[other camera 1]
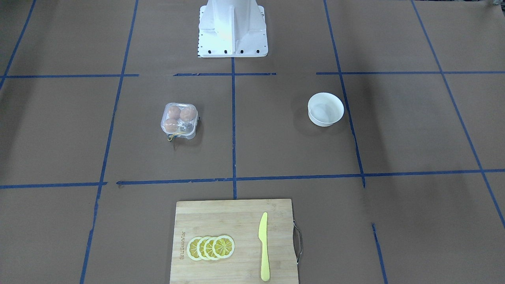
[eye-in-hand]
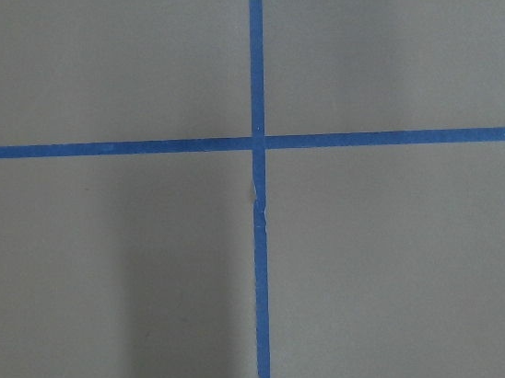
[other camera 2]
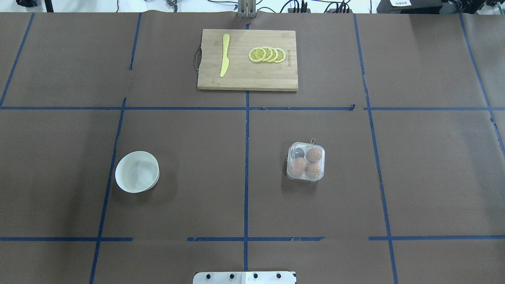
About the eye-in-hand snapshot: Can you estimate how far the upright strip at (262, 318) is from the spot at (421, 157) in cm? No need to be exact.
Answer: 18 centimeters
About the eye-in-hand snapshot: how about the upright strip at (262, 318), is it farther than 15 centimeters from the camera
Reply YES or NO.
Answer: YES
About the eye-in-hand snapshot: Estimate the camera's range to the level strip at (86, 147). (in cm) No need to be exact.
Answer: 34 centimeters
